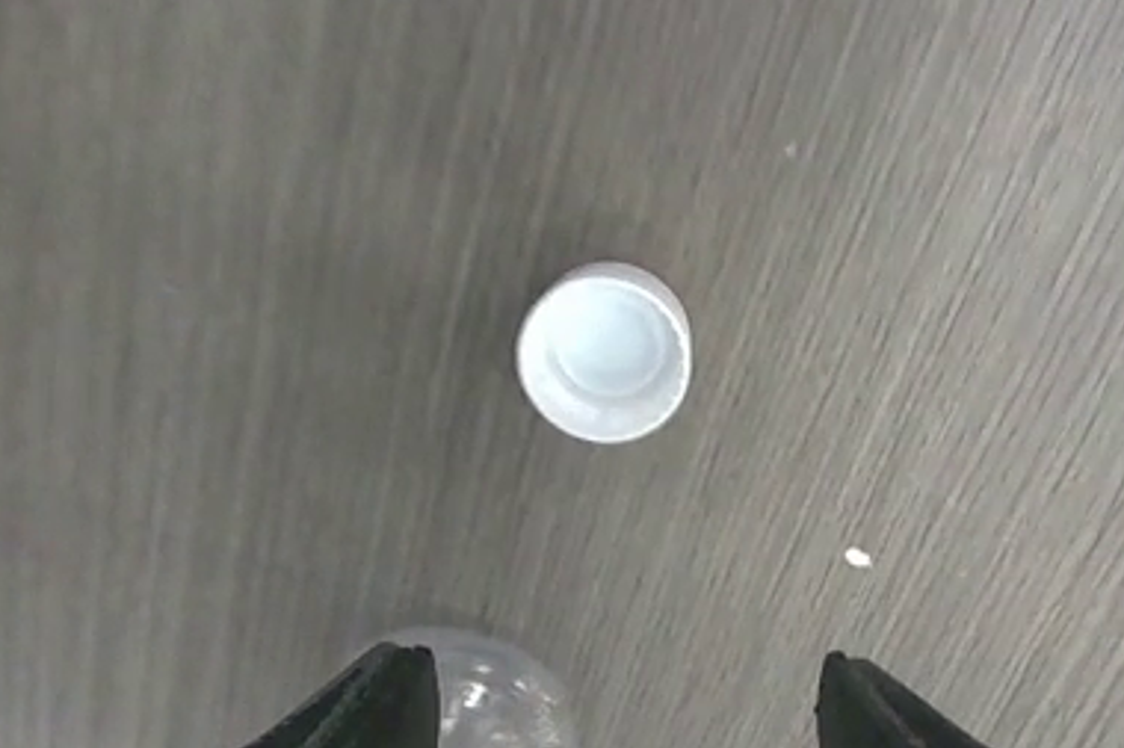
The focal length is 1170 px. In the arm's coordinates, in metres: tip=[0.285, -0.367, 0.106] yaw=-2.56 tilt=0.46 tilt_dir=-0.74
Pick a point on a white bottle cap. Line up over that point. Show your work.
White bottle cap: at (604, 347)
Going straight down, the gripper lands at: (681, 432)
Gap right in the picture ≈ -0.013 m
Gap up in the picture ≈ 0.020 m
Picture right, in the arm's axes = (cos(yaw), sin(yaw)) = (cos(-2.56), sin(-2.56)) = (-0.836, -0.549)
Picture up, in the arm's axes = (-sin(yaw), cos(yaw)) = (0.549, -0.836)
Move = gap right * picture right + gap up * picture up = -0.013 * (-0.836, -0.549) + 0.020 * (0.549, -0.836) = (0.022, -0.010) m
Target = tip + move = (0.285, -0.367) + (0.022, -0.010) = (0.307, -0.377) m
Distance to move = sqrt(0.022^2 + (-0.010)^2) = 0.024 m
Lined up already (within 0.02 m)? 0.024 >= 0.02, so no
